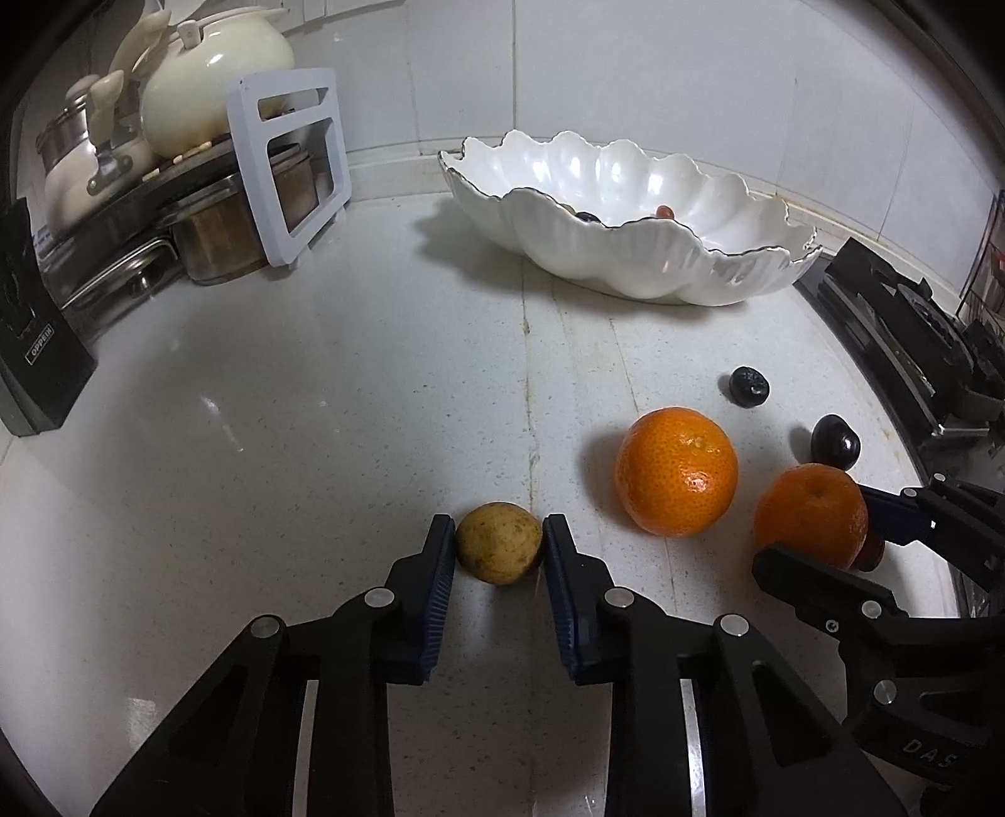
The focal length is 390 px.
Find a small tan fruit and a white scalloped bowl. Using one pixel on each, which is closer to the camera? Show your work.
Small tan fruit: pixel (497, 537), depth ≈ 10.6 cm
White scalloped bowl: pixel (640, 259), depth ≈ 16.0 cm
Compare the depths: 10.6 < 16.0
Closer: small tan fruit
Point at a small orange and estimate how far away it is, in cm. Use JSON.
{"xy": [675, 469], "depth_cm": 10.7}
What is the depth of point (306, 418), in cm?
16.6
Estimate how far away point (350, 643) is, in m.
0.063
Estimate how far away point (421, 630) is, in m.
0.071
